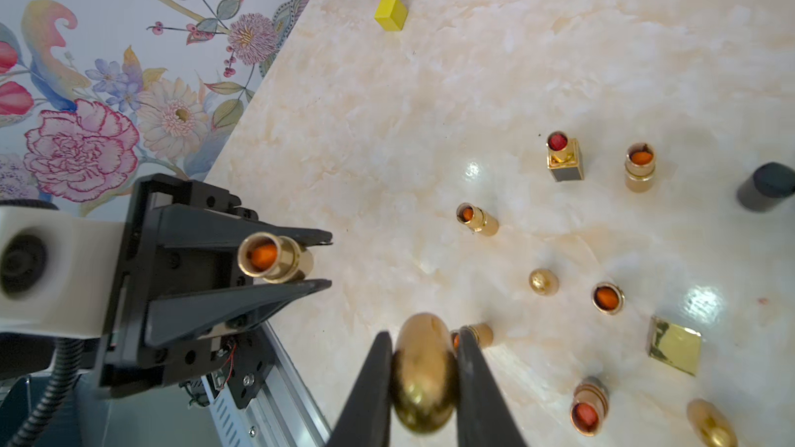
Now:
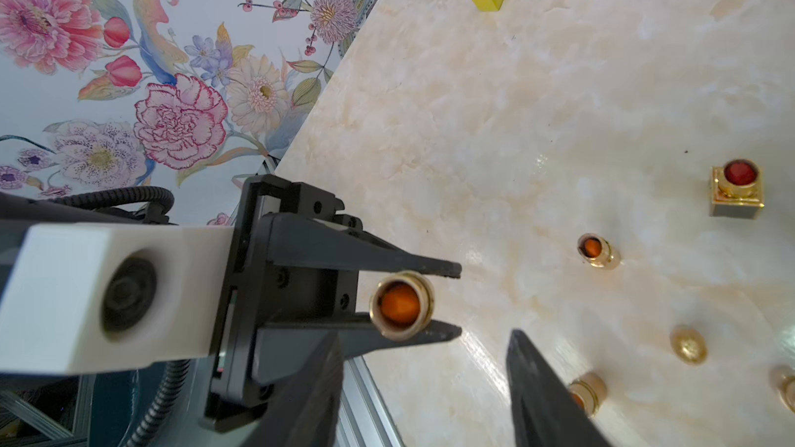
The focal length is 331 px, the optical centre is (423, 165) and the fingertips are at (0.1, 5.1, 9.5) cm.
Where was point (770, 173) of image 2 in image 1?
[591, 144]
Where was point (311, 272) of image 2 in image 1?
[205, 258]
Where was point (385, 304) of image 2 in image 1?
[254, 256]
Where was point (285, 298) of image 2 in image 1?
[179, 278]
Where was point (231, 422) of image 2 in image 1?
[127, 388]
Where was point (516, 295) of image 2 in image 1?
[423, 271]
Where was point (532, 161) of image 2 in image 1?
[431, 156]
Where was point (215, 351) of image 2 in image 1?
[108, 330]
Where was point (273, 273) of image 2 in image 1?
[165, 257]
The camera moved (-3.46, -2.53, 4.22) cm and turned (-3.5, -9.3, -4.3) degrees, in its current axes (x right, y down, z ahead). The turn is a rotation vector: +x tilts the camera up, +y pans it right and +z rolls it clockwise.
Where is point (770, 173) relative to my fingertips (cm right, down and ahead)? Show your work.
Same point in image 1: (591, 144)
Lens distortion: small
Corrected for the turn = (591, 144) rotated by (3.5, 9.3, 4.3) degrees = (668, 137)
Disparity in x = 668 - 770 = -102 px
Pixels from centre = 668 - 423 = 245 px
Depth = (focal length × move right - pixels from centre × move ahead) / disparity = (331 × (-3.46) - 245 × 4.22) / (-102) = (-1145.26 - 1033.9) / (-102) = -2179.16 / (-102) = 21.4 cm
Right of the camera = (x - centre x) × depth / focal length = (770 - 423) × 21.4 / 331 = 22.4 cm
Down from the camera = (y - centre y) × depth / focal length = (173 - 165) × 21.4 / 331 = 0.5 cm
From the fingertips = (right, down, depth) - fingertips = (22.4, 0.5, 21.4) - (0.1, 5.1, 9.5) = (22.3, -4.6, 11.9) cm
If I closed now, would that point be between the fingertips? no
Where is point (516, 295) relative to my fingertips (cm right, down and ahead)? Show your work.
Same point in image 1: (423, 271)
Lens distortion: small
Corrected for the turn = (423, 271) rotated by (3.5, 9.3, 4.3) degrees = (469, 252)
Disparity in x = 469 - 516 = -47 px
Pixels from centre = 469 - 423 = 46 px
Depth = (focal length × move right - pixels from centre × move ahead) / disparity = (331 × (-3.46) - 46 × 4.22) / (-47) = (-1145.26 - 194.12) / (-47) = -1339.38 / (-47) = 28.5 cm
Right of the camera ≈ 8.0 cm
Down from the camera ≈ 10.4 cm
From the fingertips = (right, down, depth) - fingertips = (8.0, 10.4, 28.5) - (0.1, 5.1, 9.5) = (7.9, 5.3, 19.0) cm
If I closed now, would that point be between the fingertips? no
